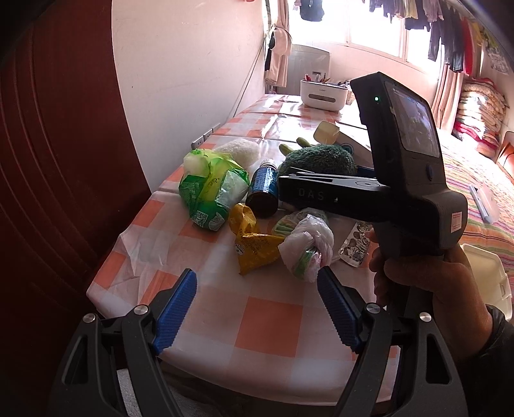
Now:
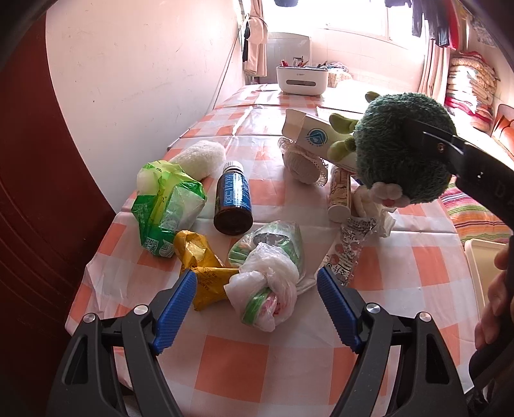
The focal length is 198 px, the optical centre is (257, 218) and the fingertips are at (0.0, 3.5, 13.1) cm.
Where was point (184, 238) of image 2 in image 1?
[242, 209]
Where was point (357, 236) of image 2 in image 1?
[369, 228]
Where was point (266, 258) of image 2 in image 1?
[315, 224]
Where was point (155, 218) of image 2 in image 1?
[204, 196]
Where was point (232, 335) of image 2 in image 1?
[272, 296]
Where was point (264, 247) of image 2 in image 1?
[311, 217]
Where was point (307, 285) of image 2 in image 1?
[334, 258]
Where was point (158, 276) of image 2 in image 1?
[201, 247]
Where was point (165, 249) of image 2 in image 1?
[215, 221]
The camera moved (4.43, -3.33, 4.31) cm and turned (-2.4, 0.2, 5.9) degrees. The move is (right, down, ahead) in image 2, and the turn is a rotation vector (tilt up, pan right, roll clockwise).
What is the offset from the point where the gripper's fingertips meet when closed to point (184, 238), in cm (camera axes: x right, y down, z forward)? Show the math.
Same point in image 1: (242, 209)
Lens distortion: small
Corrected for the turn = (242, 209) rotated by (2.4, -0.2, -5.9) degrees = (240, 202)
Shift in x = 240 - 184 = 56 px
Pixels from centre = 240 - 257 = -17 px
Depth = (focal length × move right - pixels from centre × move ahead) / shift = (198 × 4.43 - (-17) × 4.31) / 56 = (877.14 - (-73.27)) / 56 = 950.41 / 56 = 17.0 cm
Right of the camera ≈ -6.5 cm
Down from the camera ≈ 1.8 cm
From the fingertips = (right, down, depth) - fingertips = (-6.5, 1.8, 17.0) - (0.0, 3.5, 13.1) = (-6.5, -1.7, 3.9) cm
Would closing now pinch that exact spot? no
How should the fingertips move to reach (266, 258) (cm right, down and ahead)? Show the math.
Same point in image 1: (315, 224)
Lens distortion: small
Corrected for the turn = (315, 224) rotated by (2.4, -0.2, -5.9) degrees = (314, 210)
Shift in x = 314 - 266 = 48 px
Pixels from centre = 314 - 257 = 57 px
Depth = (focal length × move right - pixels from centre × move ahead) / shift = (198 × 4.43 - 57 × 4.31) / 48 = (877.14 - 245.67) / 48 = 631.47 / 48 = 13.2 cm
Right of the camera ≈ 0.7 cm
Down from the camera ≈ 2.8 cm
From the fingertips = (right, down, depth) - fingertips = (0.7, 2.8, 13.2) - (0.0, 3.5, 13.1) = (0.7, -0.7, 0.1) cm
Would closing now pinch that exact spot? yes
